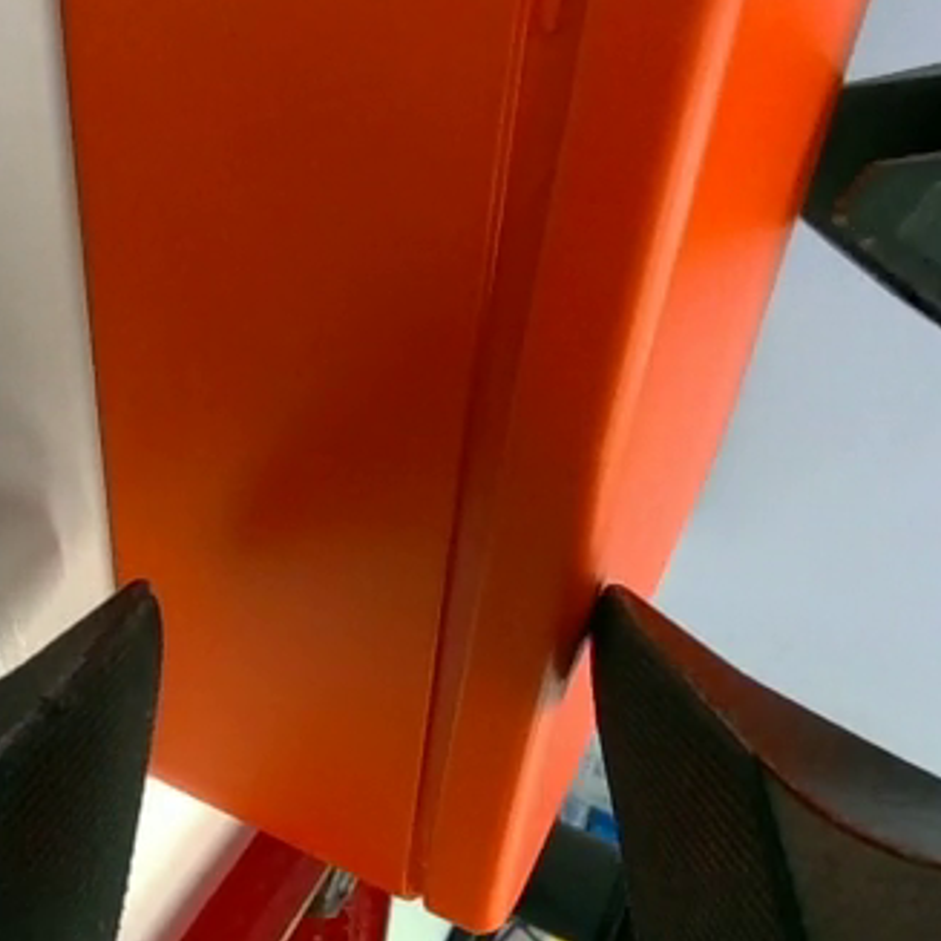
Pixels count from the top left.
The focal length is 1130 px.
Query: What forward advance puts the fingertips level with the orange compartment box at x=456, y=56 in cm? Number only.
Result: 1.1
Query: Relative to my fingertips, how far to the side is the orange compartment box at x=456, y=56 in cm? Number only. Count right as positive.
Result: 0.9
